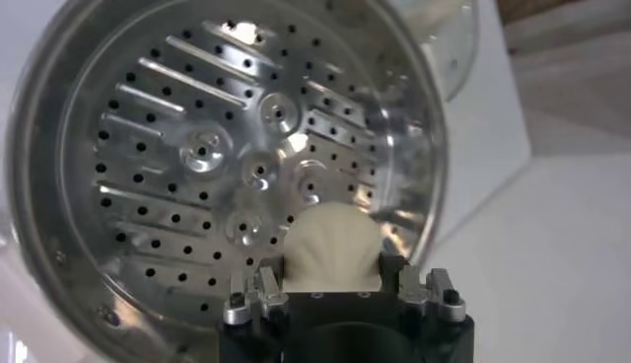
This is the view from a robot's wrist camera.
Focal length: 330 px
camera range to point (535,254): 0.50 meters.
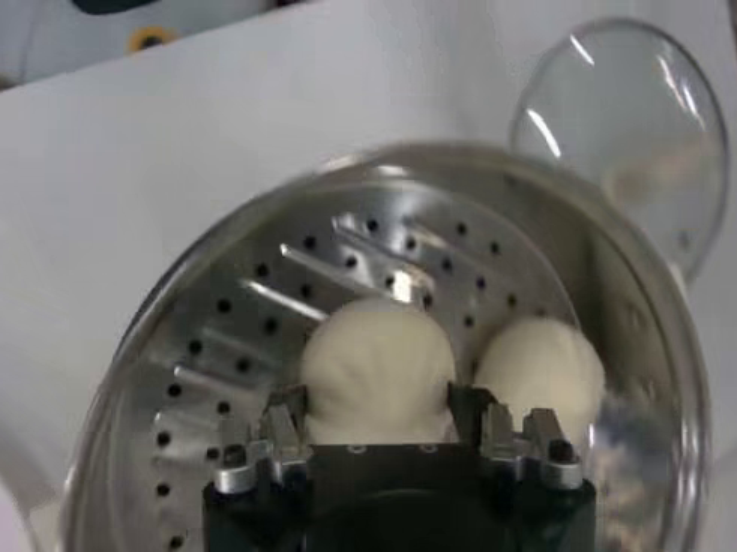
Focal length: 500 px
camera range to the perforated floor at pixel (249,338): 0.24 meters.
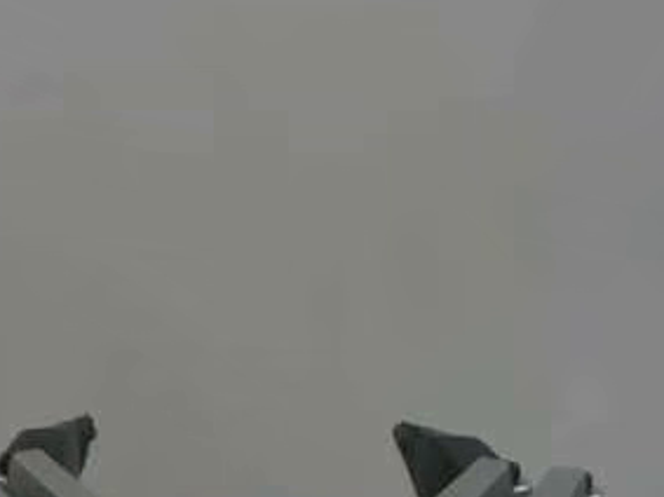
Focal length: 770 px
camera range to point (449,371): 0.70 meters.
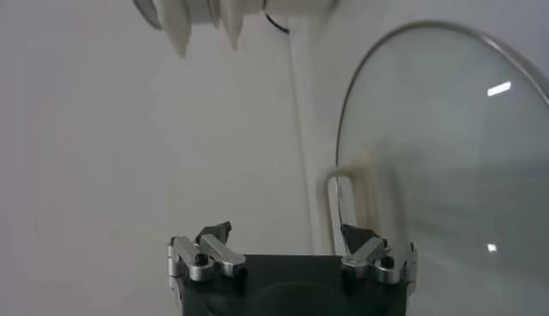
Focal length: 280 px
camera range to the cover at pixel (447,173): 0.19 meters.
